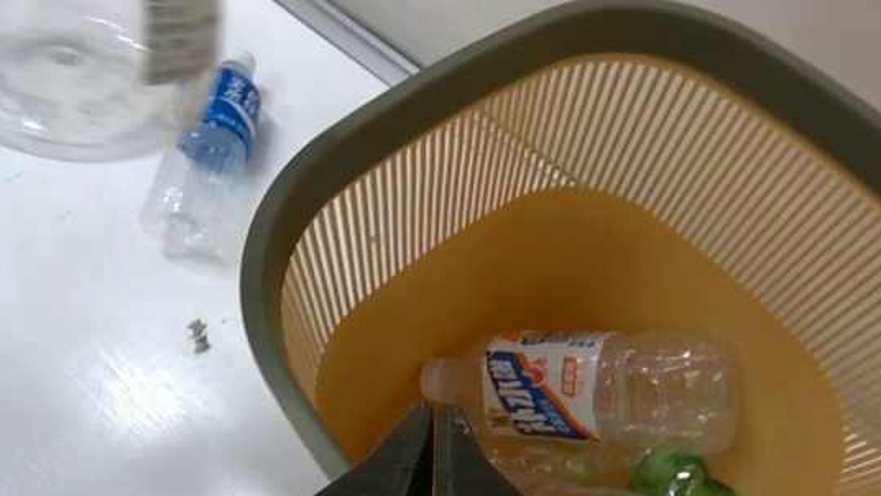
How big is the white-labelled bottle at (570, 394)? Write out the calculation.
Physical span ~ 19.6 cm
Endpoints: (424, 394), (735, 394)
Span in the image = 735 - 424 = 311 px
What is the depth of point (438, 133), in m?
0.263
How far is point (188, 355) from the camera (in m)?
0.505
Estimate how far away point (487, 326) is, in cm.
42.8
